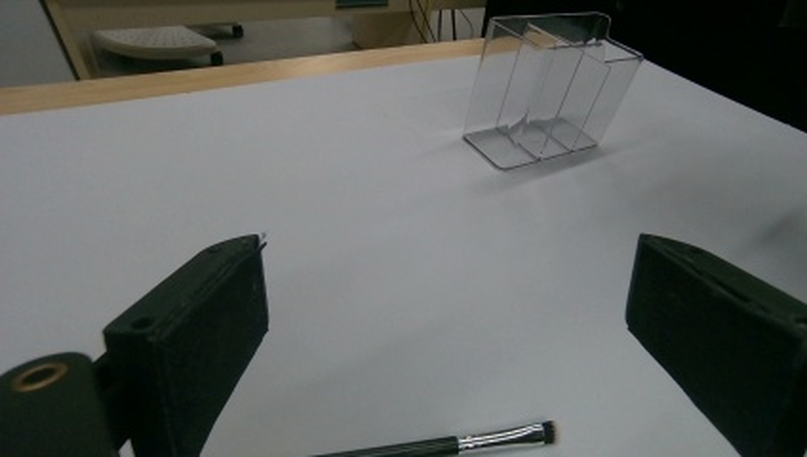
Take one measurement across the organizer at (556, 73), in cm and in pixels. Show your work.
True span ≈ 13.1 cm
Edge pixels: (472, 91), (625, 91)
Span in the image = 625 - 472 = 153 px
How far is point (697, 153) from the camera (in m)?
0.404
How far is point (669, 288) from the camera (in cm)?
8.1
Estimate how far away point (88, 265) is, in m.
0.221
